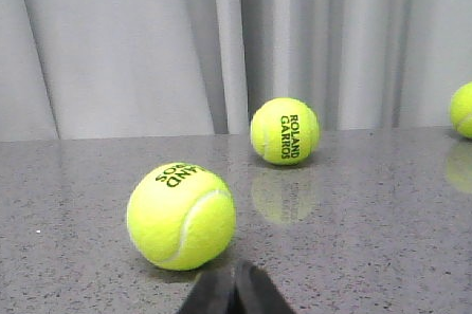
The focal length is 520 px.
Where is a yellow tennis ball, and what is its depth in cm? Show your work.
Position in the image: (284, 128)
Edges: (251, 131), (319, 131)
Size in the image = 319 - 251 = 68 px
Physical size: about 6.6 cm
Depth = focal length * physical size / size in the image = 520 * 6.6 / 68 = 50.5 cm
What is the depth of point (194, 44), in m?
0.625
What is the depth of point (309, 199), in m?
0.444
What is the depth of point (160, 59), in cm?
62.9
